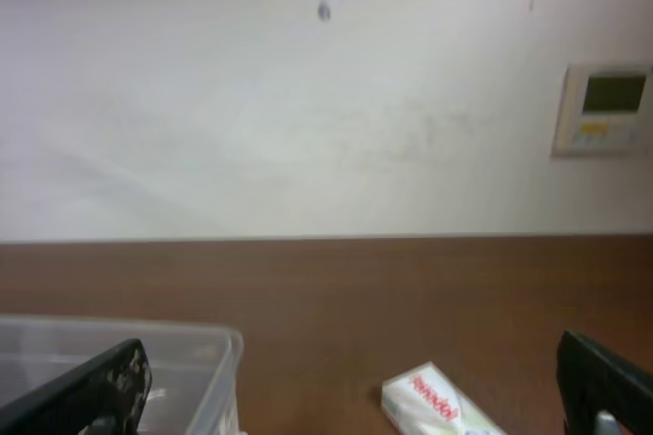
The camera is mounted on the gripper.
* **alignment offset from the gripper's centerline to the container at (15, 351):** left: 24.3cm / down: 14.2cm
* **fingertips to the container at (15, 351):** 31.9cm
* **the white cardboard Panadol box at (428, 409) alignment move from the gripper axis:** right: 6.7cm / down: 17.9cm
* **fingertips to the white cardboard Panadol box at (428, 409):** 23.3cm
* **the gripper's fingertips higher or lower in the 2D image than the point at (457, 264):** lower
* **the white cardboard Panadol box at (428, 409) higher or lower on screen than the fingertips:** lower
